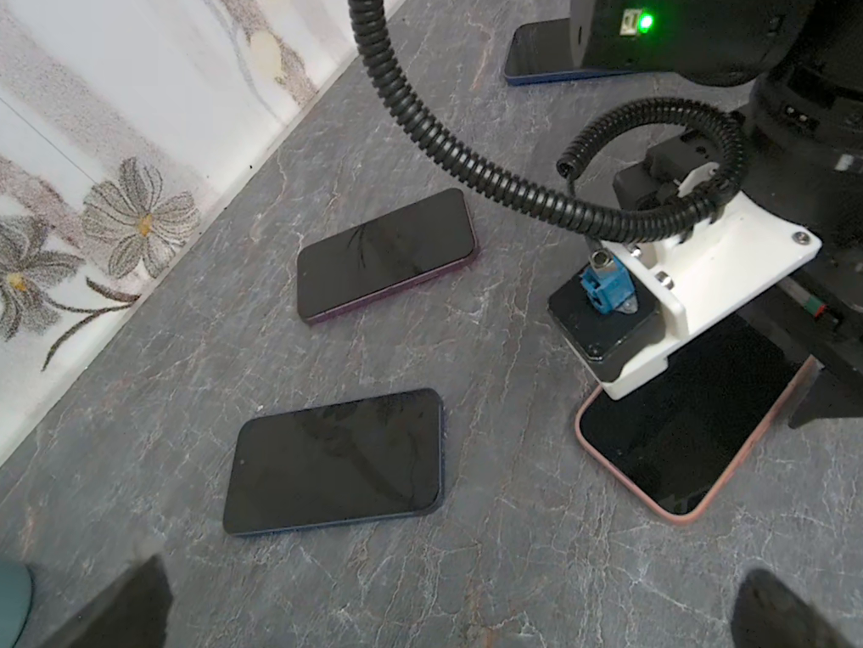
(1) is a 30 millimeters opening between the fingers too small for the blue phone near x=342, y=462?
Solution: yes
(2) relative to the pink phone near x=670, y=436, is the blue phone near x=342, y=462 left or right in the picture?
Solution: left
